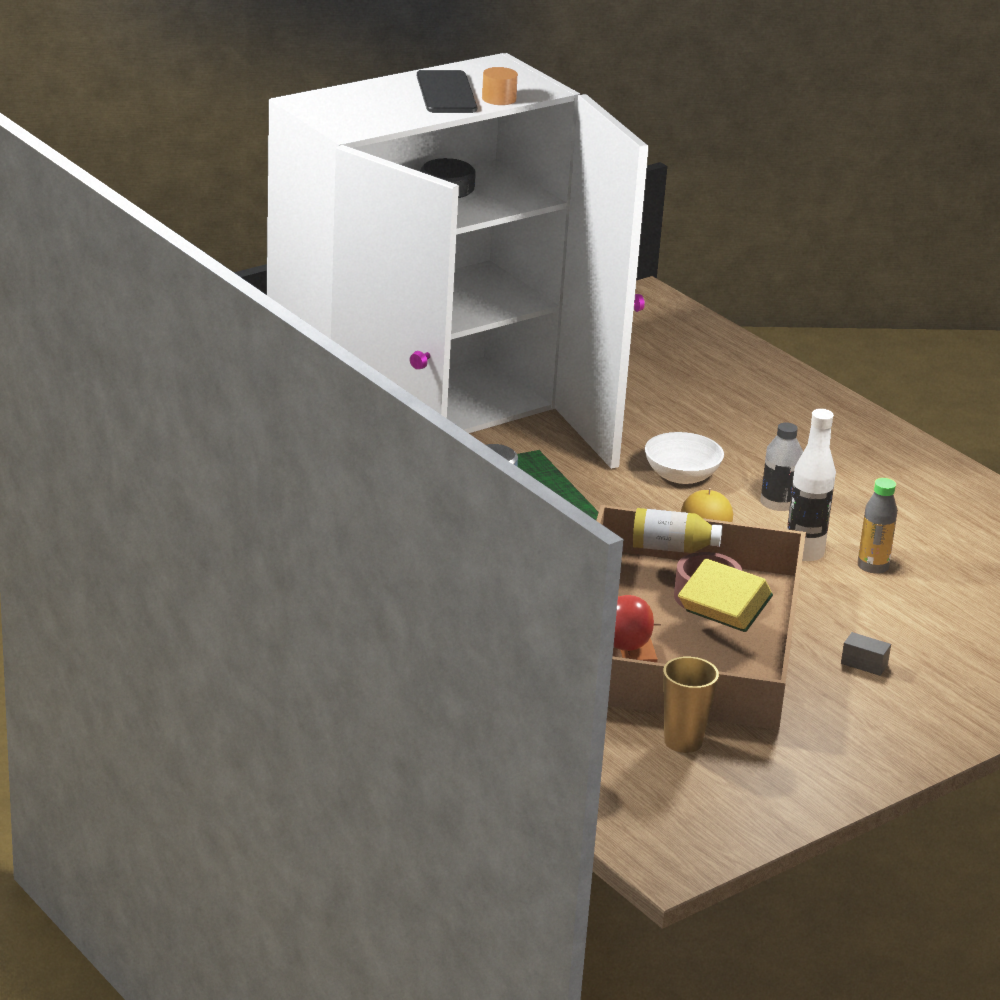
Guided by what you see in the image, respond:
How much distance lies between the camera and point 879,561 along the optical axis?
381.5 cm

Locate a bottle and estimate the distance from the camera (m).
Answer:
(673, 531), 3.715 m

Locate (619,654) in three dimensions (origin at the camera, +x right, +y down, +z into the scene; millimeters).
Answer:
(165, 213, 3589)

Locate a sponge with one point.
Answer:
(725, 595)

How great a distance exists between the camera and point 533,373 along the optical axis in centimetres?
422.2

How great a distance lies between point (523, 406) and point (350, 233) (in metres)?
0.56

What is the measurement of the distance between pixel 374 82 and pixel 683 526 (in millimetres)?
836

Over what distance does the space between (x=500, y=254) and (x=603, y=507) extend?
1.987 feet

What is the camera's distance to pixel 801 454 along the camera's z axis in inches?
154.94

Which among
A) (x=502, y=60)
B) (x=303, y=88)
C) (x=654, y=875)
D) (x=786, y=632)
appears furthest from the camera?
(x=303, y=88)

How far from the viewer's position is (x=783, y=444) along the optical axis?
3.92 meters

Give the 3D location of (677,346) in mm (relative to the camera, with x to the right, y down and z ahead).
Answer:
(303, -262, 4433)

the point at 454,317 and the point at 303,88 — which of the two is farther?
the point at 303,88

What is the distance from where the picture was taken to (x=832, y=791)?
3350 mm

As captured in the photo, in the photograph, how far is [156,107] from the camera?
5.95 meters

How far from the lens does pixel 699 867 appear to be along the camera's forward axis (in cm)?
319.8

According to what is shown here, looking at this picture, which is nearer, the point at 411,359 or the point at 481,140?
the point at 411,359

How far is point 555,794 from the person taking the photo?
9.705 ft

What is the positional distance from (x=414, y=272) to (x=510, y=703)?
92.4 centimetres
